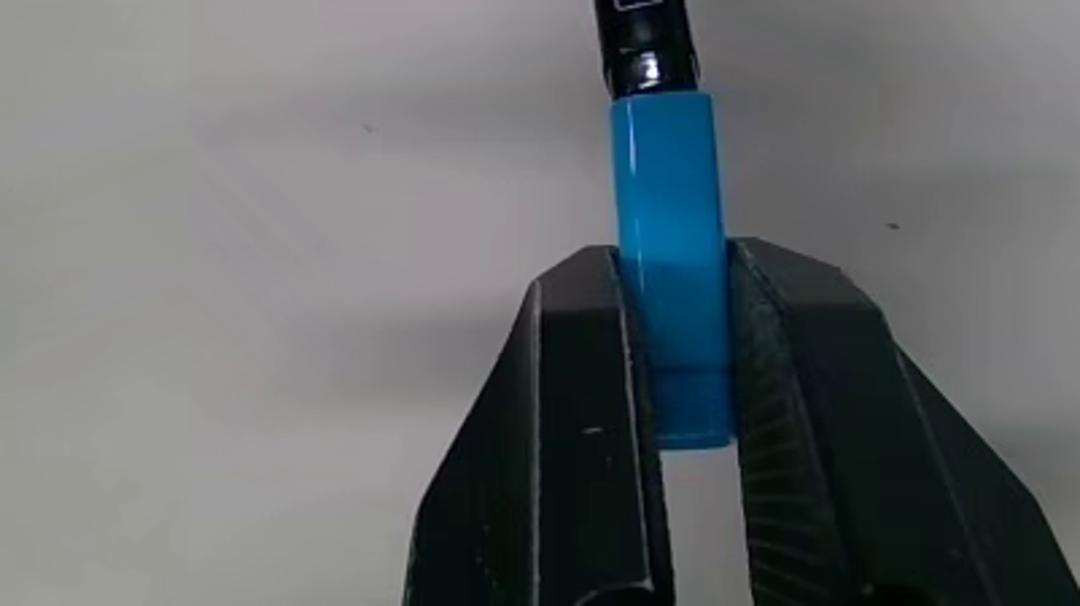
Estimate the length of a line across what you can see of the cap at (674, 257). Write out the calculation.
Actual span ~ 3.3 cm
Edge pixels: (660, 96), (691, 447)
Span in pixels = sqrt((691 - 660)**2 + (447 - 96)**2) = 352 px
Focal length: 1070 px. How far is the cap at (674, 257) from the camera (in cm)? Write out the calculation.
Depth = focal length * actual span / span in pixels = 1070 * 3.3 / 352 = 10.0 cm
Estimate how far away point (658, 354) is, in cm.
9.4
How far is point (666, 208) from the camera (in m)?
0.098
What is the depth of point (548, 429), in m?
0.070
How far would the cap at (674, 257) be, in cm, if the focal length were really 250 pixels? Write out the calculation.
Depth = focal length * actual span / span in pixels = 250 * 3.3 / 352 = 2.3 cm
